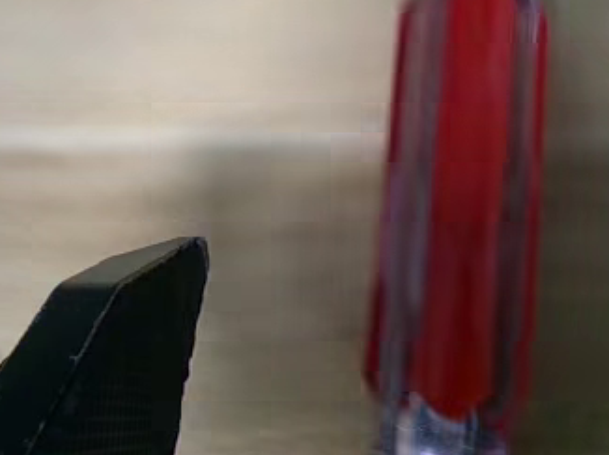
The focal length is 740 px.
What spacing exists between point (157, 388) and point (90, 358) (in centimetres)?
1.7

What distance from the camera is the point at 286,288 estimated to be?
0.12 metres

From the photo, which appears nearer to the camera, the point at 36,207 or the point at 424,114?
the point at 424,114

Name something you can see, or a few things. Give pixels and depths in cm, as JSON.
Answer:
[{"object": "handle", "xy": [456, 286], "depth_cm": 9.8}]

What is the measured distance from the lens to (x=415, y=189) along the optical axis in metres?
0.10

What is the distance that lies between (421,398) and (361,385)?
0.02 m

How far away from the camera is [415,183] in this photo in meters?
0.10

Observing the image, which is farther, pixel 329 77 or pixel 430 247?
pixel 329 77

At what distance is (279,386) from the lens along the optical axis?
4.53 inches

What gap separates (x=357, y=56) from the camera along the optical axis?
0.12m

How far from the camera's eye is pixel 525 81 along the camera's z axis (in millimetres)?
102

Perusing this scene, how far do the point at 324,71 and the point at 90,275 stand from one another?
56 mm

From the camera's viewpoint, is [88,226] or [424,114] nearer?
[424,114]

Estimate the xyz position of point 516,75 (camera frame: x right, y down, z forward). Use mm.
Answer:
(30, -22, 101)

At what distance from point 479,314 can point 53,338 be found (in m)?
0.05

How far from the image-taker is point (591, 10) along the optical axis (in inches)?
4.65

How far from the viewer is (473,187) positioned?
99mm

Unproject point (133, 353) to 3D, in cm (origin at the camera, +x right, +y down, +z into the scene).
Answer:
(-1.7, 1.3, 8.0)
